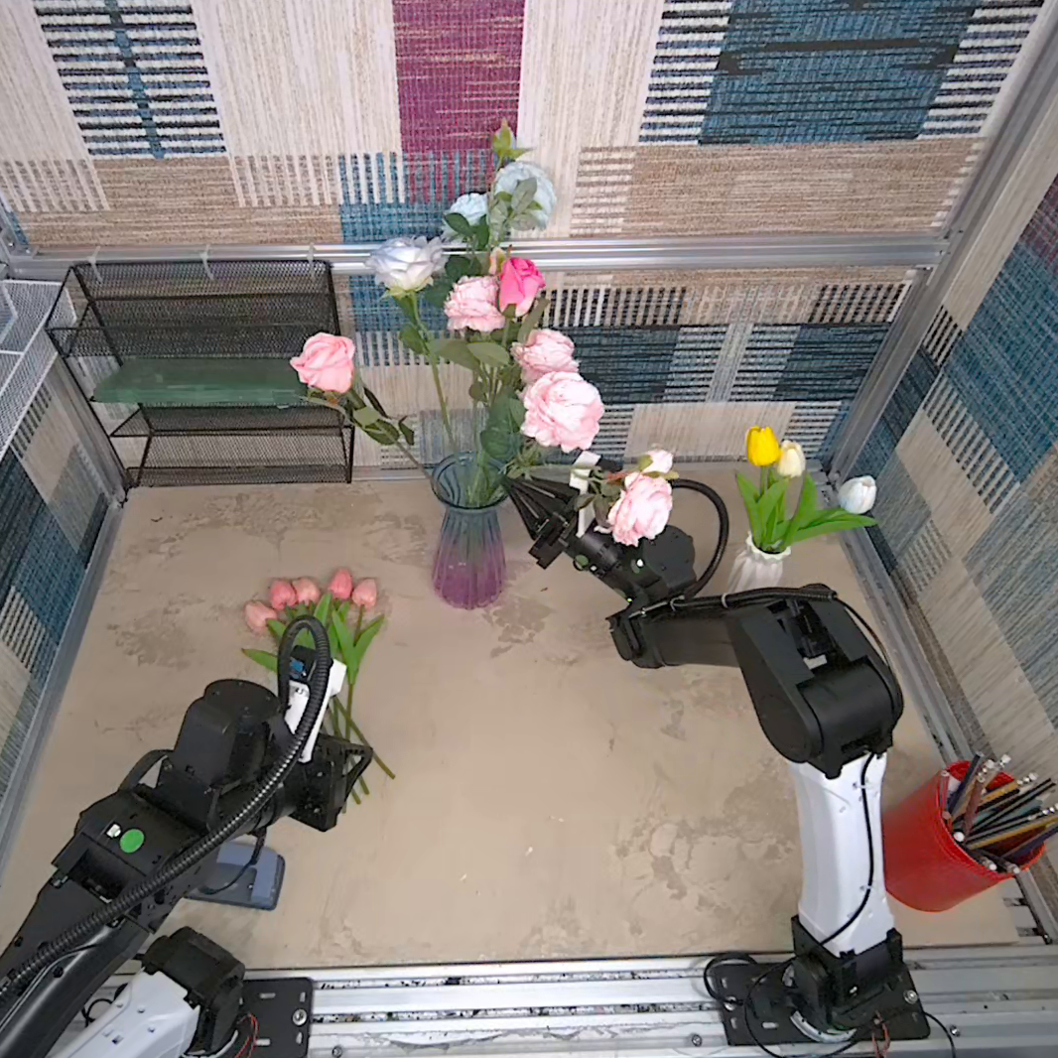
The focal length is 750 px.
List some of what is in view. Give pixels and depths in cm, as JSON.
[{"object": "green mat on shelf", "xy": [134, 381], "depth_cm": 100.3}, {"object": "pencils in red cup", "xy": [998, 818], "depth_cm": 75.5}, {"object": "cream white tulip", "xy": [791, 461], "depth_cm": 83.2}, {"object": "black wire shelf rack", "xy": [191, 365], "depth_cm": 108.4}, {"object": "yellow tulip", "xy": [762, 449], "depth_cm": 83.3}, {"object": "white tulip bud", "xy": [859, 493], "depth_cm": 78.4}]
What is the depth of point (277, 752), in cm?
64.3
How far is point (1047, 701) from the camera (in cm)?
84.4
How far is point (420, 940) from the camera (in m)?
0.798
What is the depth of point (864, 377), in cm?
113.9
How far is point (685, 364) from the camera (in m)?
1.137
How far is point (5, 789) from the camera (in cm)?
95.6
